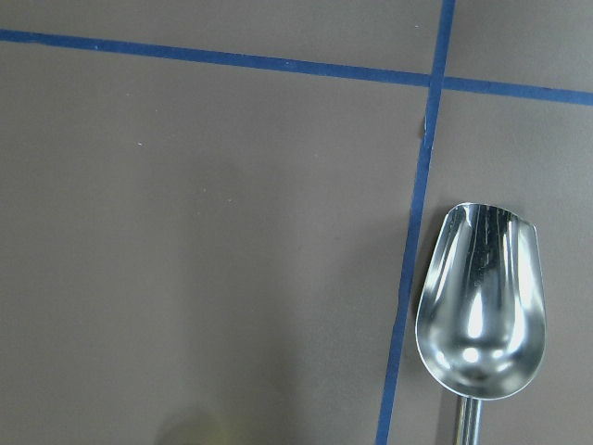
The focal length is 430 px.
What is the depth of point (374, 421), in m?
0.373
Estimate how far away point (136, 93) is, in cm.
36.5
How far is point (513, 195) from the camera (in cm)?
35.0
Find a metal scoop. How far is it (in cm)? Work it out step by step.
Position in the image: (480, 320)
Opposite edges: (416, 324), (545, 324)
Size in the image = 545 − 416 = 129 px
Real size ≈ 9.7 cm
Distance from the camera = focal length × real size / size in the image = 430 × 9.7 / 129 = 32.3 cm
